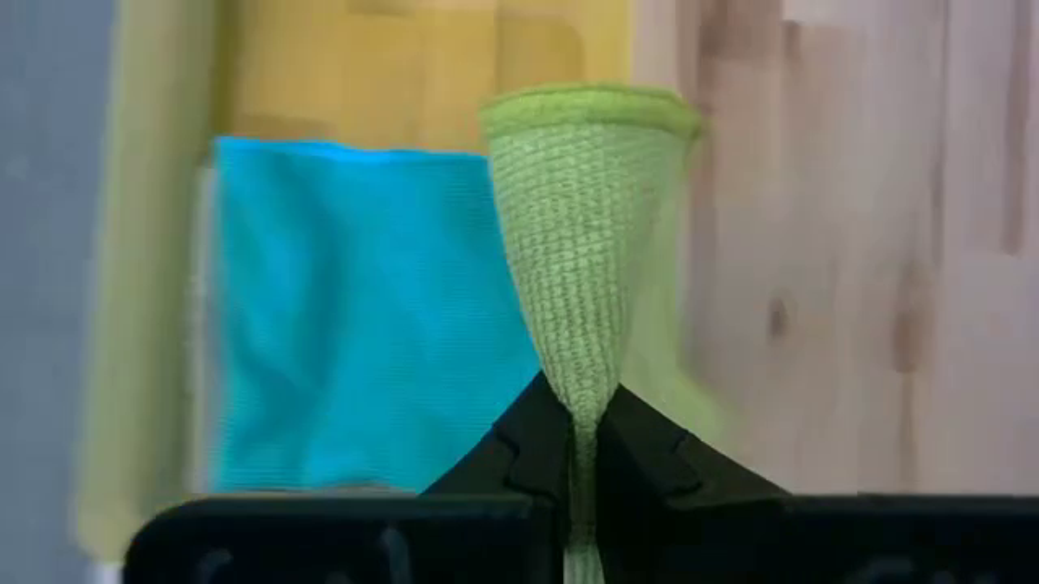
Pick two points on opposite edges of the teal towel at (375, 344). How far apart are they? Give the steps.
Actual span: about 13.1 cm
Edge pixels: (375, 482), (377, 151)
Apparent span = sqrt((377 - 375)^2 + (482 - 151)^2) = 331 px
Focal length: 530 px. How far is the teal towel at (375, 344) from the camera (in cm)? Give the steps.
Distance from the camera = focal length * actual span / apparent span = 530 * 13.1 / 331 = 21.0 cm
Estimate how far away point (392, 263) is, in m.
0.218
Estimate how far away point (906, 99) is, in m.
0.267
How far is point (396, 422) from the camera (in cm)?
21.9
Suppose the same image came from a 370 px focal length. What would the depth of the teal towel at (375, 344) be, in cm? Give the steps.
Distance from the camera = focal length * actual span / apparent span = 370 * 13.1 / 331 = 14.6 cm
